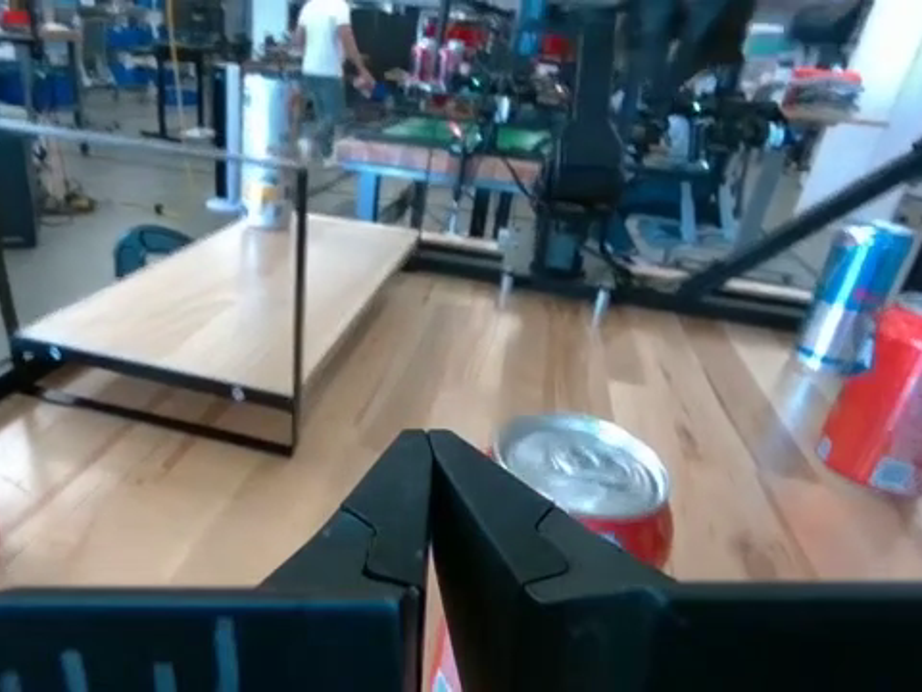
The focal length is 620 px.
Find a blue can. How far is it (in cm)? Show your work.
Position in the image: (871, 250)
Edge pixels: (825, 370), (880, 222)
Size in pixels = sqrt((880 - 825)^2 + (370 - 222)^2) = 158 px
Physical size: about 13.6 cm
Distance from the camera = focal length * physical size / size in pixels = 620 * 13.6 / 158 = 53.4 cm
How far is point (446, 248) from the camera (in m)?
0.790
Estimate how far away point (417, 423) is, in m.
0.440
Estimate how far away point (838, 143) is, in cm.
369.7
